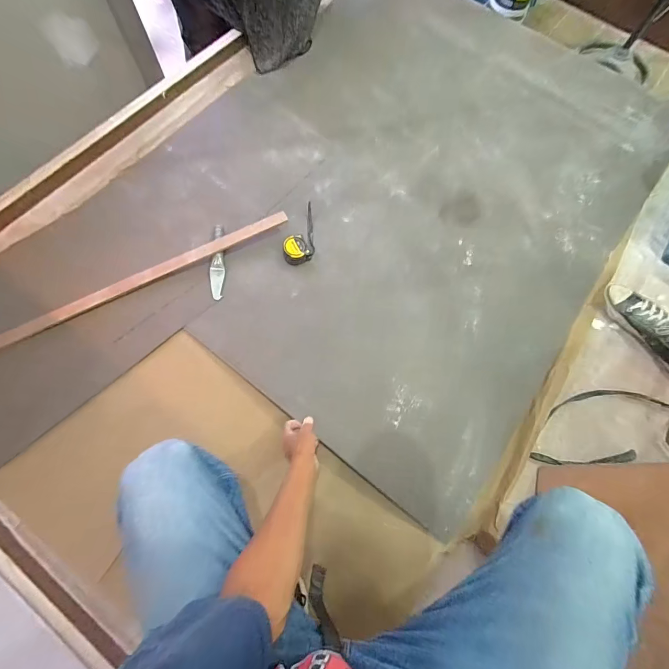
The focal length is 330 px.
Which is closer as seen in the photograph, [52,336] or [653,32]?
[52,336]

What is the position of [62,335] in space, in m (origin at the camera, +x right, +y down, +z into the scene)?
(-0.658, 0.002, 0.804)

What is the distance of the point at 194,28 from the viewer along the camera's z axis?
1255 mm

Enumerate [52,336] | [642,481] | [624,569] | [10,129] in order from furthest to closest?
1. [10,129]
2. [52,336]
3. [642,481]
4. [624,569]

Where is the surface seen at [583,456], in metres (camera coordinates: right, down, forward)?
(0.592, 0.290, 0.787)

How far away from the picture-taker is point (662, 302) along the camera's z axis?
2.955ft

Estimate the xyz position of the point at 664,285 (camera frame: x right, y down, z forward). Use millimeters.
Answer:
(909, -135, 915)

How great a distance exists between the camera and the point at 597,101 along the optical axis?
104.8cm

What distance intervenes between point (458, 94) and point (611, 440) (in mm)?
1060

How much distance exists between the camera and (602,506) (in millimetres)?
384

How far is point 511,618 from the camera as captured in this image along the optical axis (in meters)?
0.358

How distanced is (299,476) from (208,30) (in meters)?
1.606

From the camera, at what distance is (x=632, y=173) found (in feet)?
3.221

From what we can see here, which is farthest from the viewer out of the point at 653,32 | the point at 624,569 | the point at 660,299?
the point at 653,32

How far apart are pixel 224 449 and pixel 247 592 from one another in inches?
15.35

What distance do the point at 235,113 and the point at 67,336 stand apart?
2.668 feet

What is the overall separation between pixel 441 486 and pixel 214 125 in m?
1.175

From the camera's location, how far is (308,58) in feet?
3.656

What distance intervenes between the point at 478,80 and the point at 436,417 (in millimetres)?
1013

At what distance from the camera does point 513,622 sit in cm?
35.5

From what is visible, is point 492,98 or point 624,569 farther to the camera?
point 492,98

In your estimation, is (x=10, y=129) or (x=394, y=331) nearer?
(x=394, y=331)

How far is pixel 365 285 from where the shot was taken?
83.5 cm
